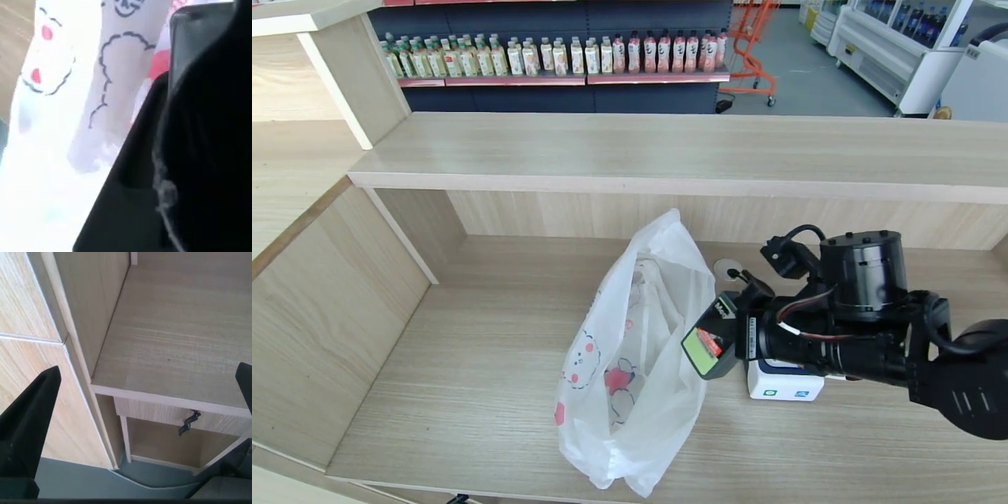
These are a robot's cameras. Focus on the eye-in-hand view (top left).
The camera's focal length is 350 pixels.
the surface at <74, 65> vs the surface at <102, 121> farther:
surface at <102, 121>
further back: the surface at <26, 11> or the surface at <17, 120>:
surface at <26, 11>
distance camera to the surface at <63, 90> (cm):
26.1
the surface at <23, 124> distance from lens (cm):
26.8
